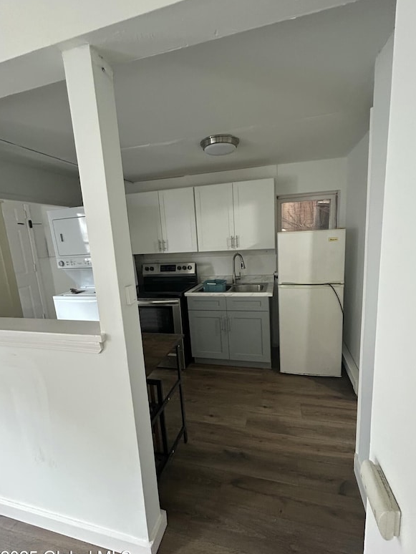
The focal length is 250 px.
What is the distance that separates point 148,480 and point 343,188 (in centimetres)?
324

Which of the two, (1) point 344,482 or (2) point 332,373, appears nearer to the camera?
(1) point 344,482

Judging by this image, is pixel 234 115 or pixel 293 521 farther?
pixel 234 115

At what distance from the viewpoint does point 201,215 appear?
312cm

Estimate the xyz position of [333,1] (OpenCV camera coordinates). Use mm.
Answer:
(376, -822, 759)

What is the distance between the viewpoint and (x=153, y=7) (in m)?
0.75

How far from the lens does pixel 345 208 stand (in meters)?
2.94

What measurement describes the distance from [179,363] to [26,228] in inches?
75.2

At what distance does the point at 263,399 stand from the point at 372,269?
1624 mm

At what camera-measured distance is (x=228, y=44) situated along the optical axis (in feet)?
3.66

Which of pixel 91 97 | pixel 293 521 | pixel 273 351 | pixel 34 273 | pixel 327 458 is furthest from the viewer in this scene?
pixel 273 351

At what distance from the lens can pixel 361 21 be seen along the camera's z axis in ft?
3.32

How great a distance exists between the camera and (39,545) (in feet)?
4.49

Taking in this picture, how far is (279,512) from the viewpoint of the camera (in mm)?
1412

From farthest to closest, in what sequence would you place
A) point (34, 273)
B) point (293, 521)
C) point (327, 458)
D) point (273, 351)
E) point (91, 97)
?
point (273, 351)
point (34, 273)
point (327, 458)
point (293, 521)
point (91, 97)

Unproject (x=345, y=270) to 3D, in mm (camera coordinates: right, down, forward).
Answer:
(1581, -74, 2868)

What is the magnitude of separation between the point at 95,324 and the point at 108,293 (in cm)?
26

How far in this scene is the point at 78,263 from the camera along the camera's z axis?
8.77 feet

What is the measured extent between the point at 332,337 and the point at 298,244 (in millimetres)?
1023

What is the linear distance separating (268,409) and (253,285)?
57.1 inches

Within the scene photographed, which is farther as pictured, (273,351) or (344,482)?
(273,351)

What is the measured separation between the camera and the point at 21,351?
126cm

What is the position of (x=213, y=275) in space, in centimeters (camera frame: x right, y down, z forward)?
(7, -2, 352)
